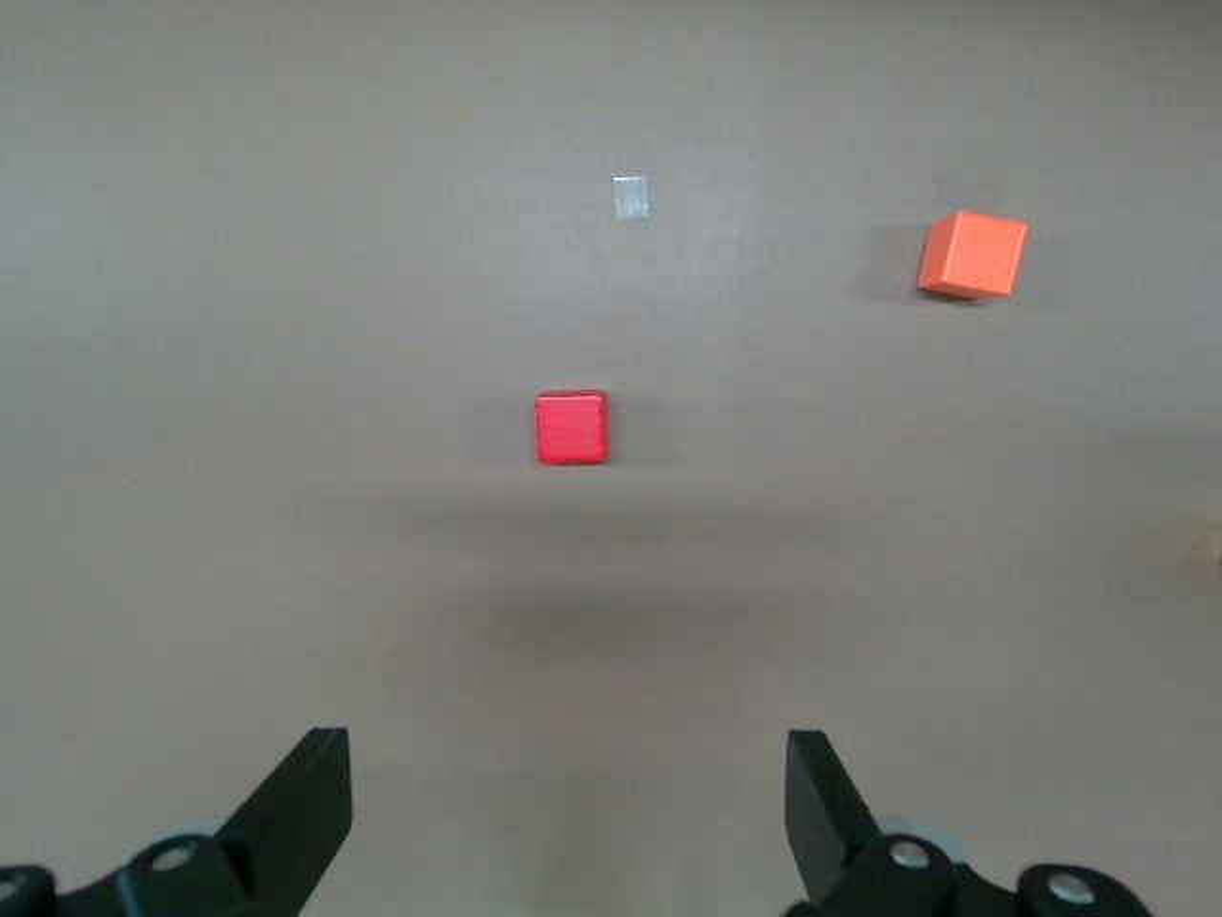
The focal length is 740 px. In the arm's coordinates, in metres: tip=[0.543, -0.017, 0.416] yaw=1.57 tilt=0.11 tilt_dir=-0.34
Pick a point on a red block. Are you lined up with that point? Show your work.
Red block: at (573, 426)
Spot straight below the gripper: (623, 444)
Gap right in the image ~ -0.034 m
Gap up in the image ~ 0.021 m
Image right, in the arm's axes = (cos(yaw), sin(yaw)) = (cos(1.57), sin(1.57)) = (0.001, 1.000)
Image up, in the arm's axes = (-sin(yaw), cos(yaw)) = (-1.000, 0.001)
Move = gap right * image right + gap up * image up = -0.034 * (0.001, 1.000) + 0.021 * (-1.000, 0.001) = (-0.021, -0.034) m
New position = tip + move = (0.543, -0.017) + (-0.021, -0.034) = (0.522, -0.051) m
Length of the move = sqrt((-0.021)**2 + (-0.034)**2) = 0.040 m
Lined up (within 0.02 m)? 0.040 >= 0.02, so no
